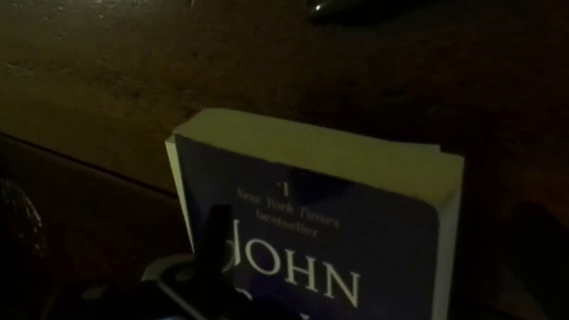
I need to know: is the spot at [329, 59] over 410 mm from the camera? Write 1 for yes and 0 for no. 0
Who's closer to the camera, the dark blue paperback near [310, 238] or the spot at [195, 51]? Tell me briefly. The dark blue paperback near [310, 238] is in front.
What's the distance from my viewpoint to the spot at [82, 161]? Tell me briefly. It's 361 mm away.
